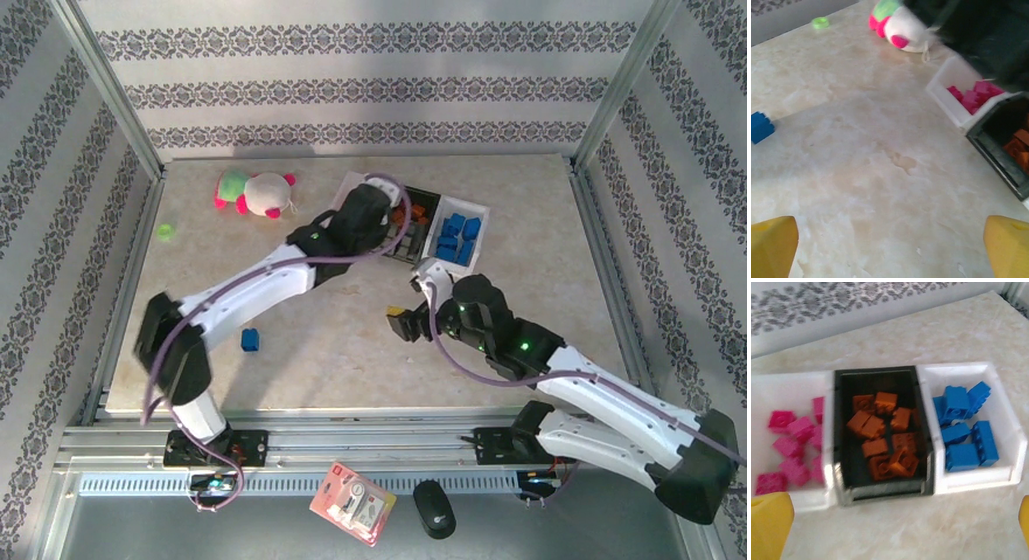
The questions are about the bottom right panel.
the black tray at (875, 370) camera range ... 333 millimeters.
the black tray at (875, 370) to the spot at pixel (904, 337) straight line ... 191 millimeters.
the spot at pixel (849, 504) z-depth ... 285 millimeters.
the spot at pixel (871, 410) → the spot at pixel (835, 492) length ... 136 millimeters.
